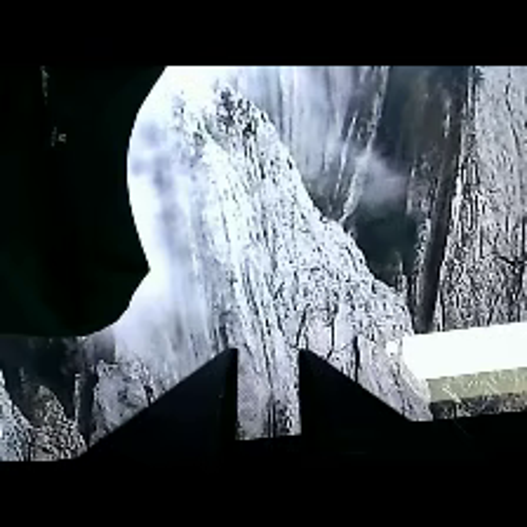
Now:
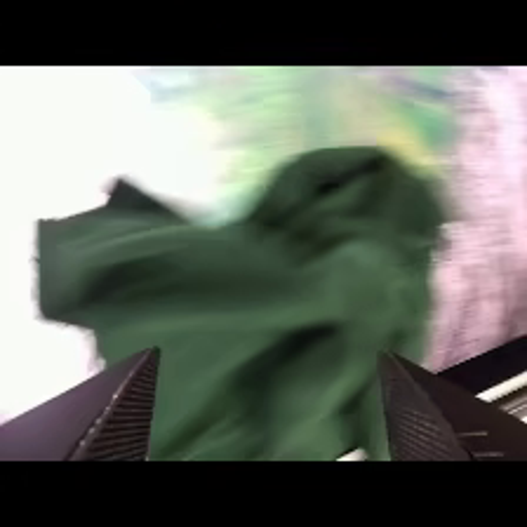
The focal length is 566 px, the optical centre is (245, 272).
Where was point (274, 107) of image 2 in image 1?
out of view
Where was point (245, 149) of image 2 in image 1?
out of view
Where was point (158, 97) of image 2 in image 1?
out of view
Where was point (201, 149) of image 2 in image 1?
out of view
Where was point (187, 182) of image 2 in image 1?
out of view
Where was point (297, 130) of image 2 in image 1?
out of view
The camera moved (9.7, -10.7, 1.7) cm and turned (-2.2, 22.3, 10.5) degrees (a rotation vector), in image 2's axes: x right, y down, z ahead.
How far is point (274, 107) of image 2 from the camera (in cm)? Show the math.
Same point in image 1: out of view, so can't triangulate
Estimated depth ≈ 36.2 cm
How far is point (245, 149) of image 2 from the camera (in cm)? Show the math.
Same point in image 1: out of view, so can't triangulate
Estimated depth ≈ 35.8 cm
